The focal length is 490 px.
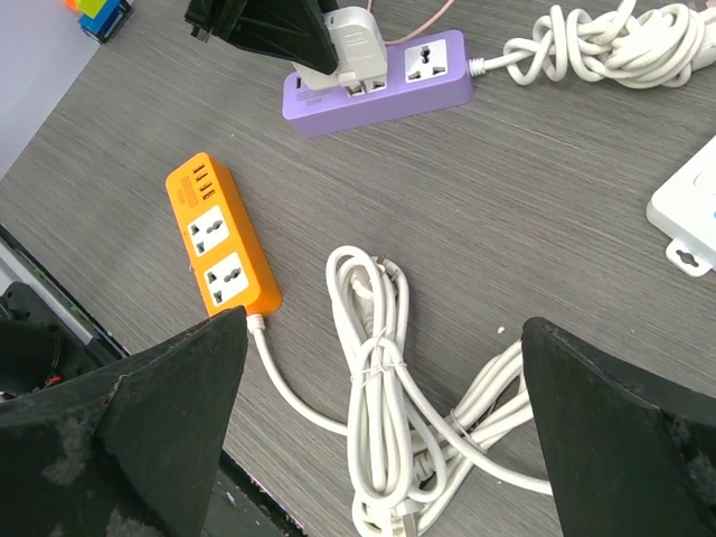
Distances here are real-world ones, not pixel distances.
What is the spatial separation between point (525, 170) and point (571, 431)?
0.915 feet

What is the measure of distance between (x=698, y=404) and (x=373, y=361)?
237mm

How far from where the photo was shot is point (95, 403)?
0.080m

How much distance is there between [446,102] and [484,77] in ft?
0.124

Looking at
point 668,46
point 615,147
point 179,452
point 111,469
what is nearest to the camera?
point 111,469

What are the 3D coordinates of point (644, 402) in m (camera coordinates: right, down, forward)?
(0.048, 0.023, 0.078)

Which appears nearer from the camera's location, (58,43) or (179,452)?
(179,452)

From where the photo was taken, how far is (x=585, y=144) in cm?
33.8

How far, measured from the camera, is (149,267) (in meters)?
0.466

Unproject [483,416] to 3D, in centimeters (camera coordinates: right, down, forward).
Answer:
(8.1, 9.5, 30.4)

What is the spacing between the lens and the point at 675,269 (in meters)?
0.292

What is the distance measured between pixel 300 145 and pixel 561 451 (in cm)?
37.5

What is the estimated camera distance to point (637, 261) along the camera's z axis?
0.302 metres

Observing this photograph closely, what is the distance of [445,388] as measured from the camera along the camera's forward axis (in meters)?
0.327

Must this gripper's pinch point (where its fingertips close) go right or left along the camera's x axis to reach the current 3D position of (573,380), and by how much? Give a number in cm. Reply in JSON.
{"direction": "right", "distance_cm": 4.0}

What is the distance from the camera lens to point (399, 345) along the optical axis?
1.043 ft

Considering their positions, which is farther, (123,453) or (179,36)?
(179,36)

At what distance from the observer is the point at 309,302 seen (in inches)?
15.29

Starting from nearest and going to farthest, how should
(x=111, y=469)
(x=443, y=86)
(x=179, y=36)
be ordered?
(x=111, y=469) → (x=443, y=86) → (x=179, y=36)

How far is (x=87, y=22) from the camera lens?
57.9 cm

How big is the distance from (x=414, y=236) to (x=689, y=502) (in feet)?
1.023

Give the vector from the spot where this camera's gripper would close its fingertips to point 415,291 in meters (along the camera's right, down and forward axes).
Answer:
(0.035, 0.000, 0.206)

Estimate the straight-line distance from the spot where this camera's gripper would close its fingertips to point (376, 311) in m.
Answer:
0.175

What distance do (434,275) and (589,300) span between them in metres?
0.107

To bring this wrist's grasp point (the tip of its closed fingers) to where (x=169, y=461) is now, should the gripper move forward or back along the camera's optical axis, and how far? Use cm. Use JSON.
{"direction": "back", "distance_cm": 4.7}

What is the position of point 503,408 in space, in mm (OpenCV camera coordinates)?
(89, 85, 287)

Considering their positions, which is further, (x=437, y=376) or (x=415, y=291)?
(x=415, y=291)
